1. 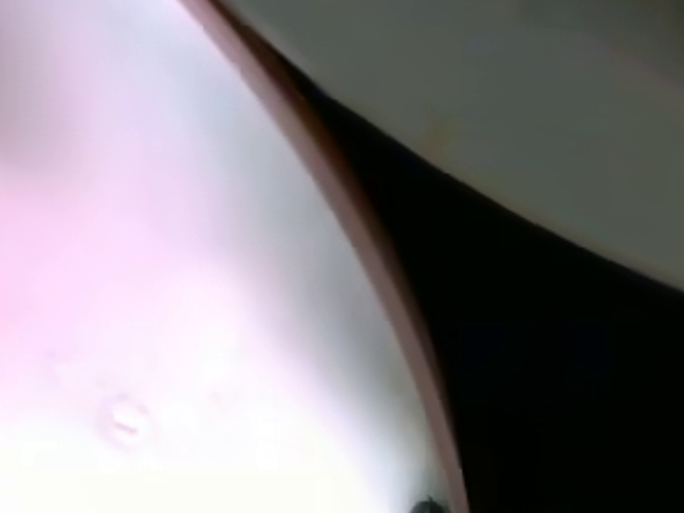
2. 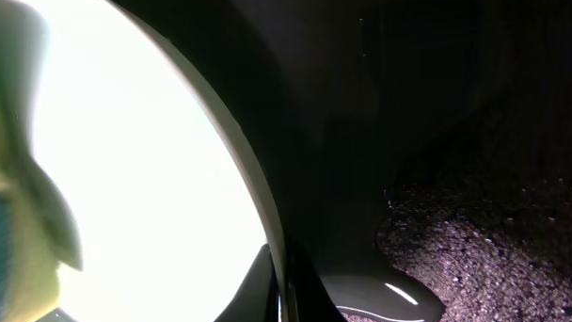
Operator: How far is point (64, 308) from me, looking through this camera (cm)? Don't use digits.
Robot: fifteen centimetres
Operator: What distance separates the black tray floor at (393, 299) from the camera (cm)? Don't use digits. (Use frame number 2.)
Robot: nine centimetres
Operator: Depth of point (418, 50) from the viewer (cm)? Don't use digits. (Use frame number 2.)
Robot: seven centimetres
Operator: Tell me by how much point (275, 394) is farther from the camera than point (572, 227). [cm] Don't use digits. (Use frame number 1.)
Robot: two centimetres
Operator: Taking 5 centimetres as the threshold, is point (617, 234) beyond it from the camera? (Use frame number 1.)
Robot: yes
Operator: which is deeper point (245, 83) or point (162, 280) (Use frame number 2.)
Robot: point (162, 280)
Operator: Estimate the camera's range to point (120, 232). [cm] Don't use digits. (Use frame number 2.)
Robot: thirteen centimetres
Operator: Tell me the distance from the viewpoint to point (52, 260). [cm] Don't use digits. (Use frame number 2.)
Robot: fifteen centimetres
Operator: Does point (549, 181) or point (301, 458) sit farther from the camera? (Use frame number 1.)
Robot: point (301, 458)
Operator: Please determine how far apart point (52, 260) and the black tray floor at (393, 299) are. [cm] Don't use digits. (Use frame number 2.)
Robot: sixteen centimetres
